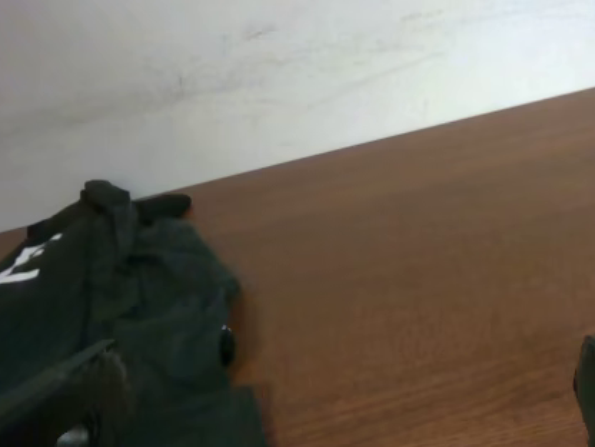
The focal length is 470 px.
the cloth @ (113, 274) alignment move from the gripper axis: 22.5cm left, 18.1cm down
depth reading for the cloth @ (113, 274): 43.1cm
